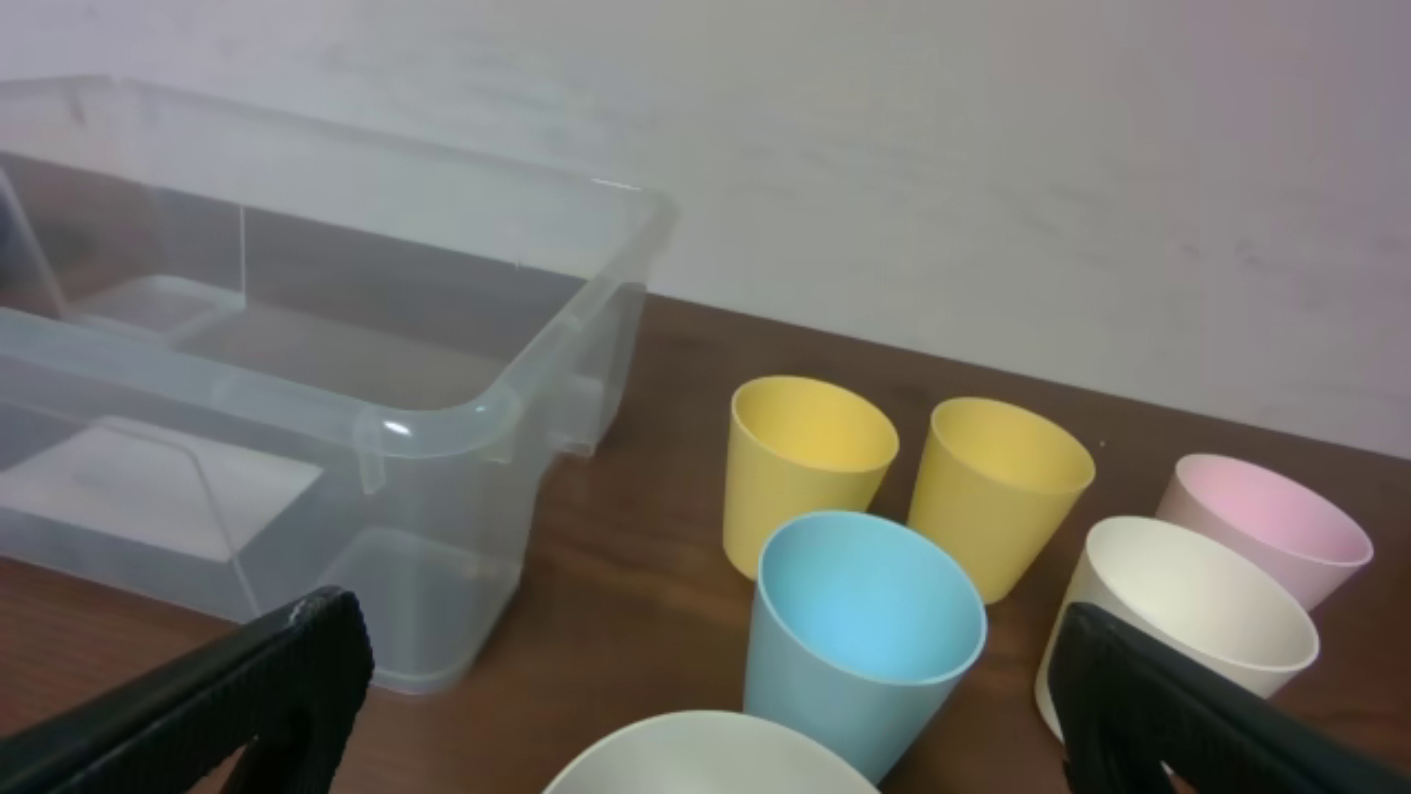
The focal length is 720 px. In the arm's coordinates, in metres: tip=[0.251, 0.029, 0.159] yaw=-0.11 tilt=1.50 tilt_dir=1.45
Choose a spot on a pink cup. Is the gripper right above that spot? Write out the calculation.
Pink cup: pixel (1286, 514)
Spot straight below the gripper: below the image
Offset right in the image ≈ 0.294 m
Offset up in the image ≈ 0.208 m
Image right, in the arm's axes = (cos(yaw), sin(yaw)) = (cos(-0.11), sin(-0.11)) = (0.994, -0.110)
Image up, in the arm's axes = (-sin(yaw), cos(yaw)) = (0.110, 0.994)
Move = offset right × image right + offset up × image up = 0.294 × (0.994, -0.110) + 0.208 × (0.110, 0.994) = (0.315, 0.174) m
Goal = tip + move = (0.251, 0.029) + (0.315, 0.174) = (0.566, 0.203) m
Length of the move = √(0.315² + 0.174²) = 0.360 m
Lined up (within 0.02 m)? 0.360 ≥ 0.02, so no
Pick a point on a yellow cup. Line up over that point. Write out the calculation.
Yellow cup: pixel (816, 442)
Spot straight below the gripper: below the image
Offset right in the image ≈ 0.069 m
Offset up in the image ≈ 0.236 m
Image right, in the arm's axes = (cos(yaw), sin(yaw)) = (cos(-0.11), sin(-0.11)) = (0.994, -0.110)
Image up, in the arm's axes = (-sin(yaw), cos(yaw)) = (0.110, 0.994)
Move = offset right × image right + offset up × image up = 0.069 × (0.994, -0.110) + 0.236 × (0.110, 0.994) = (0.095, 0.227) m
Goal = tip + move = (0.251, 0.029) + (0.095, 0.227) = (0.346, 0.256) m
Length of the move = √(0.095² + 0.227²) = 0.246 m
Lined up already (within 0.02 m)? 0.246 ≥ 0.02, so no
